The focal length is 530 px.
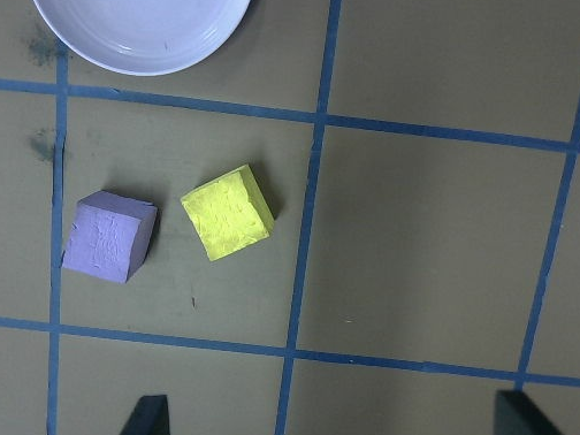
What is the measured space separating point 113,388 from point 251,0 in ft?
1.331

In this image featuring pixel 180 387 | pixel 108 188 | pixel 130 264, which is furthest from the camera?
pixel 180 387

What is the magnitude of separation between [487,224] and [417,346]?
141mm

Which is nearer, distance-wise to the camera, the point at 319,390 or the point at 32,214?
the point at 32,214

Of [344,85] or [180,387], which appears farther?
[180,387]

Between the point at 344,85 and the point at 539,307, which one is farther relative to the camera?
the point at 539,307

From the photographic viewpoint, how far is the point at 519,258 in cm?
52.0

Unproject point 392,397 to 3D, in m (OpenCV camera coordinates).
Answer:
(0.106, 0.186, 0.553)

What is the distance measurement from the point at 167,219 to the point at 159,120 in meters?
0.094

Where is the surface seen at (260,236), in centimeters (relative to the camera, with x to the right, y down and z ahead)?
(-2.5, 1.6, 45.5)

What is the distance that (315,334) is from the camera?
1.764 feet

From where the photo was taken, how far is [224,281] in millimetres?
526

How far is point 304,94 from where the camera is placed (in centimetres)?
48.6

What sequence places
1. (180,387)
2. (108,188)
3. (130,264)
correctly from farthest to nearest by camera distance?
(180,387) > (108,188) > (130,264)

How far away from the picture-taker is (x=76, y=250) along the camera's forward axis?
0.457 metres

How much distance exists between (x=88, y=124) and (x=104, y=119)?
0.016 metres

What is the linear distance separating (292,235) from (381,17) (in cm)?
21.5

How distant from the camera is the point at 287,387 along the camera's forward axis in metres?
0.551

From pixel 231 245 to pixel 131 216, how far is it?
8.8cm

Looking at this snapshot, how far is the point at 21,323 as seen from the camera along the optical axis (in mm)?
536

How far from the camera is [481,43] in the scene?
476 millimetres

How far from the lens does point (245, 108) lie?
48.9cm

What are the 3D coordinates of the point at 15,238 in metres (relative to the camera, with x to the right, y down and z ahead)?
(-0.266, 0.021, 0.516)
